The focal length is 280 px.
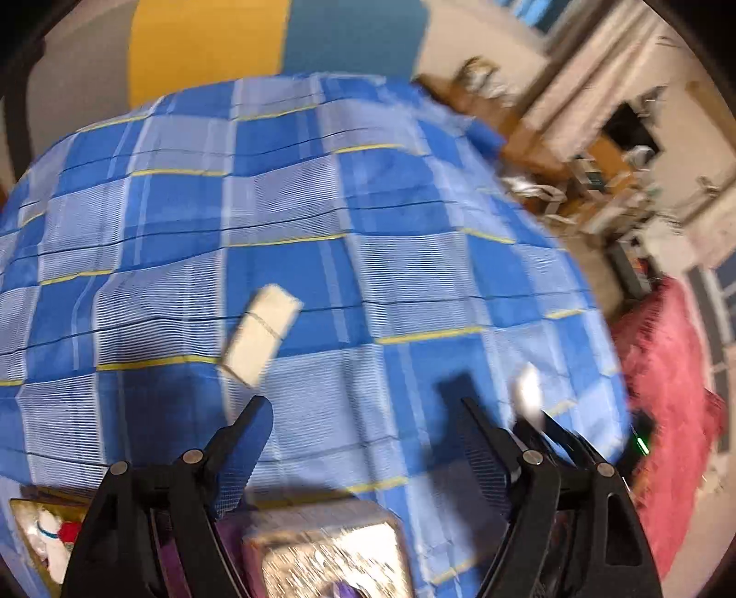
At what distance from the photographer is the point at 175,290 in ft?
0.89

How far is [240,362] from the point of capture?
0.812ft

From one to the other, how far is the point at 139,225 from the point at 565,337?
0.74 metres

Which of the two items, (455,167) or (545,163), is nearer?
(455,167)

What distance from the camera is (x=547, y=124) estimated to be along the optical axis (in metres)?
0.93

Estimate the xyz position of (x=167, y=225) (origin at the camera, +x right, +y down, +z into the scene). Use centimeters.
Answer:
(-27.3, -13.5, 31.4)

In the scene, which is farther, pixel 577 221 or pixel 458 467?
pixel 577 221

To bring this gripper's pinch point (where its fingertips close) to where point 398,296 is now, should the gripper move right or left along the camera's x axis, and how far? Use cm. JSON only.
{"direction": "right", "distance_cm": 4.7}

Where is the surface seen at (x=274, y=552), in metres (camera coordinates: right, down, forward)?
(-0.056, 0.149, 0.130)

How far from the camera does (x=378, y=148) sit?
39.5cm

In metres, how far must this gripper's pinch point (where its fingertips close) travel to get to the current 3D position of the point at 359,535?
0.11

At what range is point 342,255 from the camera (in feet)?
1.17

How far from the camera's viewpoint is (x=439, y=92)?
2.349 ft

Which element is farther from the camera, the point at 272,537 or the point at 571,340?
the point at 571,340

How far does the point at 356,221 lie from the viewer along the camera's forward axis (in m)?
0.39

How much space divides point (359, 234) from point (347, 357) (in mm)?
174

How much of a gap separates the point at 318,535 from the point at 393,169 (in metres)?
0.46

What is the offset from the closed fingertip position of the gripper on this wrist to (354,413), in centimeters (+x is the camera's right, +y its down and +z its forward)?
(-0.7, 6.1, 15.4)

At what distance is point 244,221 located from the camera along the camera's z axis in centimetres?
36.7

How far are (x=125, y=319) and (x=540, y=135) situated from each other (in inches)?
65.53

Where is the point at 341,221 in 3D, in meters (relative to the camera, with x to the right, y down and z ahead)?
(-0.028, -0.140, 0.380)

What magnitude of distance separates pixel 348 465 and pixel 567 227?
2.10 metres

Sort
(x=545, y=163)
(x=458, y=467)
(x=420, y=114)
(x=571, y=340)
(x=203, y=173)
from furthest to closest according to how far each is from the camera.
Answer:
1. (x=545, y=163)
2. (x=420, y=114)
3. (x=571, y=340)
4. (x=203, y=173)
5. (x=458, y=467)

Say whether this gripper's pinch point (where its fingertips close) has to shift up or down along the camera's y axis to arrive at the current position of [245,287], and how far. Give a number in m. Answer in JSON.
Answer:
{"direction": "up", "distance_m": 0.073}

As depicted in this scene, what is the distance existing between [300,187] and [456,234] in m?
0.25

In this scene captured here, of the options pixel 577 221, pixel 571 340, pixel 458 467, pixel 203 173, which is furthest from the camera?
pixel 577 221

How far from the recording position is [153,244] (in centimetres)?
29.8
